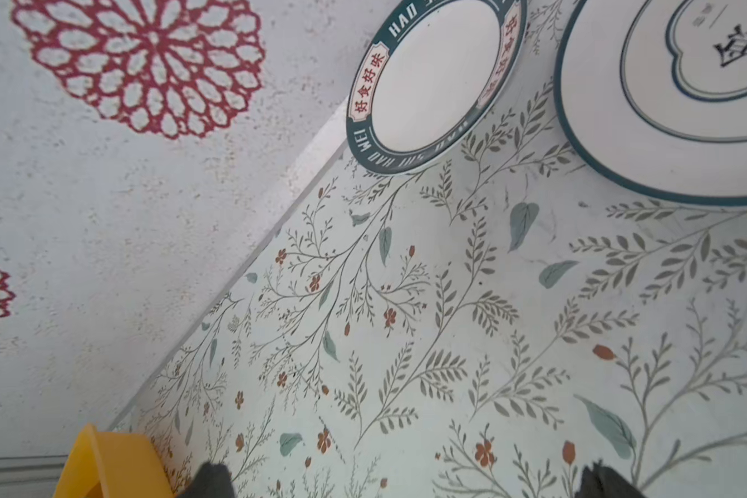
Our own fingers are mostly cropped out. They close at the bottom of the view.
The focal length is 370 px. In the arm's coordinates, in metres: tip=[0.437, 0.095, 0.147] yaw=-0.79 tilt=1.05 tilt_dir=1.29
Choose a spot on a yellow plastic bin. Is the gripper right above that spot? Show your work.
Yellow plastic bin: at (113, 473)
Spot straight below the gripper: (577, 463)
Gap right in the image ≈ -0.443 m
Gap up in the image ≈ -0.016 m
Image right, in the arm's axes = (cos(yaw), sin(yaw)) = (cos(-0.79), sin(-0.79)) = (0.704, -0.710)
Image up, in the arm's axes = (-sin(yaw), cos(yaw)) = (0.710, 0.704)
Move = gap right × image right + gap up × image up = -0.443 × (0.704, -0.710) + (-0.016) × (0.710, 0.704) = (-0.323, 0.303) m
New position = tip + move = (0.437, 0.095) + (-0.323, 0.303) = (0.114, 0.398) m
Distance to move = √((-0.323)² + 0.303²) = 0.443 m
Lined up (within 0.02 m)? 0.443 ≥ 0.02, so no
